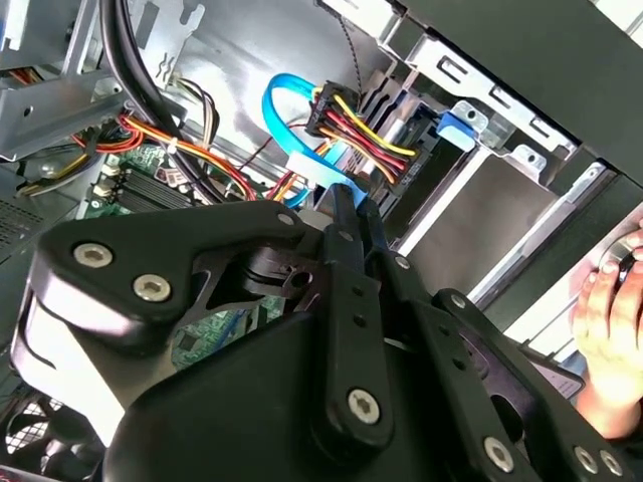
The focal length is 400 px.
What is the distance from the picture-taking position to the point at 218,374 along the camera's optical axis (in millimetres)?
67

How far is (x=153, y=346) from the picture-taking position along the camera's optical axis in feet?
0.228

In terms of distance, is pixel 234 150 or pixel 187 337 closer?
pixel 234 150

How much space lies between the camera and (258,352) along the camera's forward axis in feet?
0.246

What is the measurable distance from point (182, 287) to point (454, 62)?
0.424ft

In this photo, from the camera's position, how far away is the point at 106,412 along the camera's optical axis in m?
0.064

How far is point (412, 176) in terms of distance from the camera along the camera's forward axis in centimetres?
17.5

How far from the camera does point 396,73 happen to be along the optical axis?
237mm

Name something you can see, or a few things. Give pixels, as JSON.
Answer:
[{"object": "blue looped data cable", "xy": [269, 108]}]

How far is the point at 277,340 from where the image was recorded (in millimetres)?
80

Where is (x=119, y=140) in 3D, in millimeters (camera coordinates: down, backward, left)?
(-73, -290, 148)

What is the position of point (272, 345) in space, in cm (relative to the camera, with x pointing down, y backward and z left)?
(2.1, -7.8, 0.9)

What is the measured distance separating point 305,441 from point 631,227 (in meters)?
0.430

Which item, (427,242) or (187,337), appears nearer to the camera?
(427,242)

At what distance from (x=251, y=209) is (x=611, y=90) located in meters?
0.143

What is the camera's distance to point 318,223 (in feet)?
0.418

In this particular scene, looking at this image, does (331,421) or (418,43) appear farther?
(418,43)

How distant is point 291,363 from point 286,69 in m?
0.273
